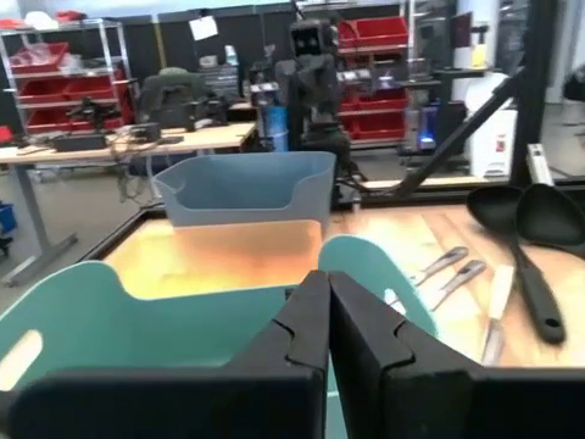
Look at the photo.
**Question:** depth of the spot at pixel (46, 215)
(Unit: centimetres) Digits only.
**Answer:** 346.9

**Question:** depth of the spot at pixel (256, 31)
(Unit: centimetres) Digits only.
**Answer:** 385.0

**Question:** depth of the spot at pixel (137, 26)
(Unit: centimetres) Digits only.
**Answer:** 389.6

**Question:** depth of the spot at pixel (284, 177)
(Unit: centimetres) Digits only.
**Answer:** 70.0

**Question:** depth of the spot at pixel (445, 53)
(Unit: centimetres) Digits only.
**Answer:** 363.6

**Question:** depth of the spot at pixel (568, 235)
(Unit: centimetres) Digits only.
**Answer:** 54.4

